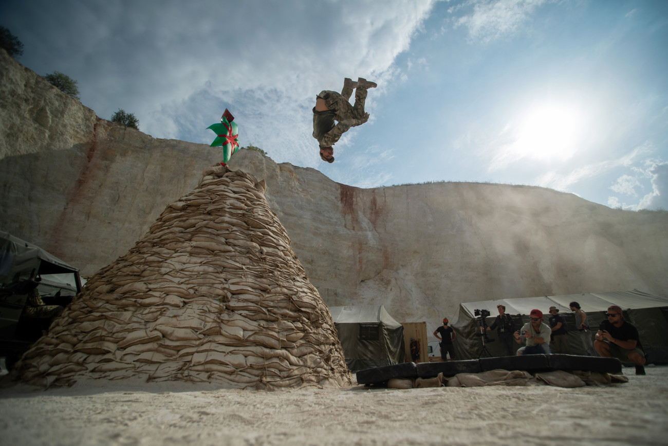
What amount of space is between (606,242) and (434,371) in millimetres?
20414

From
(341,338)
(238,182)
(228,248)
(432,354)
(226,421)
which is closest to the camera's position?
(226,421)

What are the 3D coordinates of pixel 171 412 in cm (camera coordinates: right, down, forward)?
(-92, 107, 172)

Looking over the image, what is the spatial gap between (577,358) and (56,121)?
54.0 feet

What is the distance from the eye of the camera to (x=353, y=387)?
11.9 feet

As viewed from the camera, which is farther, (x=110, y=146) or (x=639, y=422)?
(x=110, y=146)

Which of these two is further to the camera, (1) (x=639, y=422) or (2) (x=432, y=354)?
(2) (x=432, y=354)

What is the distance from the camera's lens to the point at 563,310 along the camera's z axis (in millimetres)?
8516

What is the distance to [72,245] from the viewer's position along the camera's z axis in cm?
1099

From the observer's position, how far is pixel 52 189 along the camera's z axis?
11266 millimetres

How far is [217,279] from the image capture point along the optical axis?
317 cm

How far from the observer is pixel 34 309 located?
377cm

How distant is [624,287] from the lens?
1569 centimetres

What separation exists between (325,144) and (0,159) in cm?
1190

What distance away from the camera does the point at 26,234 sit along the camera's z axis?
10.2m

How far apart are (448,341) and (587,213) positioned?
17.3 meters

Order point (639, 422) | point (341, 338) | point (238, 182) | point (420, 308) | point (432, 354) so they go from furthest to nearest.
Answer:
point (420, 308), point (432, 354), point (341, 338), point (238, 182), point (639, 422)

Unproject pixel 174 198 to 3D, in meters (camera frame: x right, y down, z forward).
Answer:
(-7.11, -1.08, 13.56)

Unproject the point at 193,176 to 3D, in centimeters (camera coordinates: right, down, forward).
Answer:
(-656, -216, 1416)

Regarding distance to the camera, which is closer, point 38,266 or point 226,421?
point 226,421

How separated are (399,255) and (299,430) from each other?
16285mm

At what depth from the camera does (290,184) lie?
16.6 metres

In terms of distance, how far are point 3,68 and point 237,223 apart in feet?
43.2
